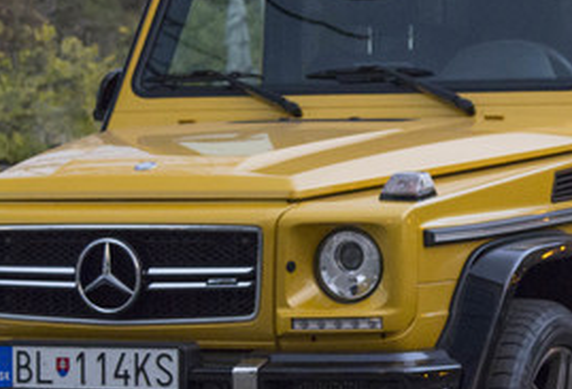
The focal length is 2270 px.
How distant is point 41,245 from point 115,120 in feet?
5.34

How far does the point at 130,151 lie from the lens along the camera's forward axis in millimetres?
7074

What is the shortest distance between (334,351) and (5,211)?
112 centimetres

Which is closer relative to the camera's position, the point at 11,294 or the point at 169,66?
the point at 11,294

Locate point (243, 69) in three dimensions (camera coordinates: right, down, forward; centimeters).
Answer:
(-15, -44, 797)

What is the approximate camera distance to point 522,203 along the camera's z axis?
6.81m

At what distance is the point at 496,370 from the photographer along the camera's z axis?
21.1ft

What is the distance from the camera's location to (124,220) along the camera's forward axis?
646 centimetres

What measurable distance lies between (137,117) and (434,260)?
84.0 inches

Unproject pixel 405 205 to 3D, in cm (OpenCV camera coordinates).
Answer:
(33, 3, 624)

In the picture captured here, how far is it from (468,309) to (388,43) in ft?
5.33

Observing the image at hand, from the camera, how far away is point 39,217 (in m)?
6.59

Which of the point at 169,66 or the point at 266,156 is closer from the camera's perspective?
the point at 266,156

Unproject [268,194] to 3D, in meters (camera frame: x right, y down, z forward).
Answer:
(-0.05, 0.00, 6.33)

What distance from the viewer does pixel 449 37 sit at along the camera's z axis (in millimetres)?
7703

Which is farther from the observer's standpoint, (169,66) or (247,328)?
(169,66)

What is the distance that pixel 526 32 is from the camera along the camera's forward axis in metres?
7.66

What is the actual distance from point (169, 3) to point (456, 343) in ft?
7.94

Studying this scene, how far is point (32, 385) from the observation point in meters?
6.53

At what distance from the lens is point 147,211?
21.2 feet

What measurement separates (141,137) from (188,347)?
1.36 meters
